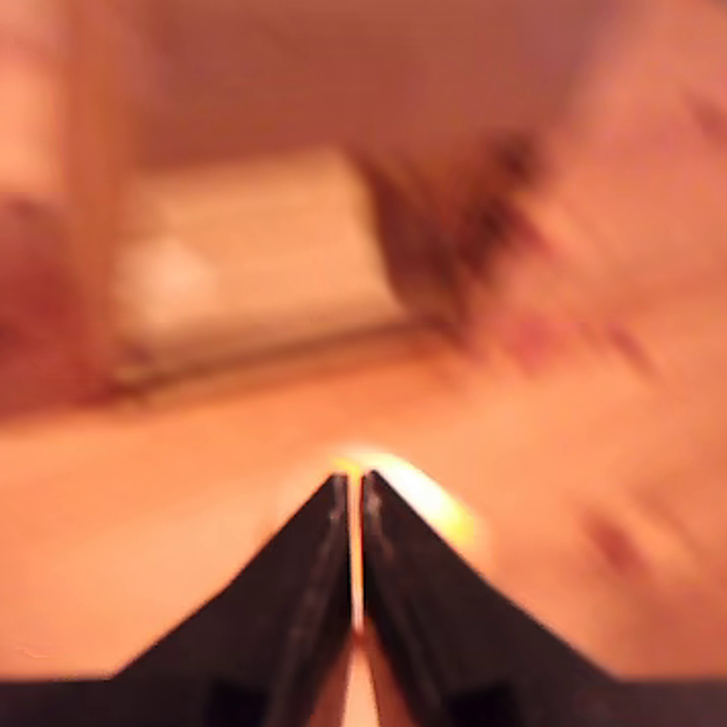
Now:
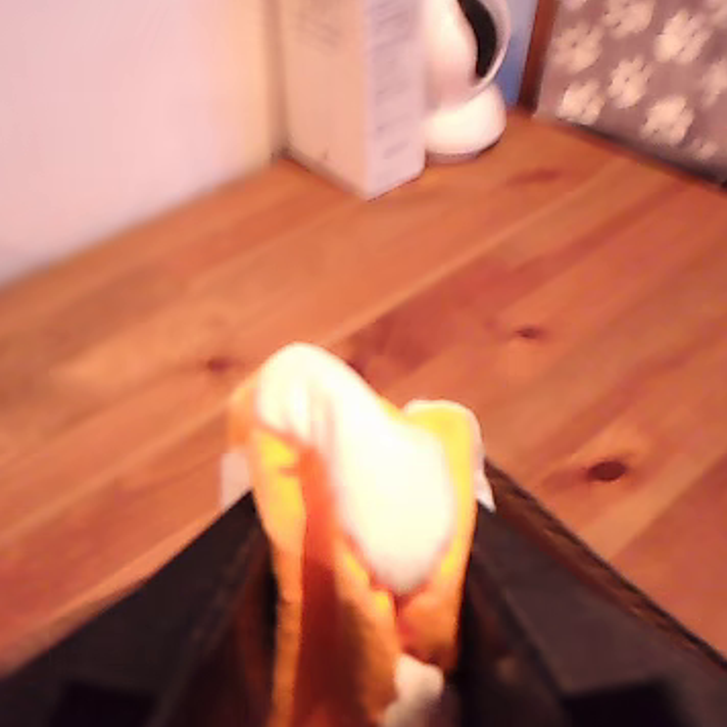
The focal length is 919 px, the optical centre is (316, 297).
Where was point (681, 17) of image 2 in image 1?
out of view
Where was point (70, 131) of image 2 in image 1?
out of view
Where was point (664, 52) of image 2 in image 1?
out of view
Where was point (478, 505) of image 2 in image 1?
on the gripper
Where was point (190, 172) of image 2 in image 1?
out of view
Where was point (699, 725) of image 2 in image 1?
on the gripper
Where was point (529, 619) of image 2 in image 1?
on the gripper
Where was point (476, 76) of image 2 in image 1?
out of view
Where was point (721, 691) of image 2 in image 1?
on the gripper
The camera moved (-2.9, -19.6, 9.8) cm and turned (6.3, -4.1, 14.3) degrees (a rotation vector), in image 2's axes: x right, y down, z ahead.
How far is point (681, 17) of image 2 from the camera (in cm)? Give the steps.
Same point in image 1: out of view, so can't triangulate
Depth by eye ≈ 60.4 cm
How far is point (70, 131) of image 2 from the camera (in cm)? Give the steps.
Same point in image 1: out of view, so can't triangulate
Depth by eye ≈ 55.2 cm
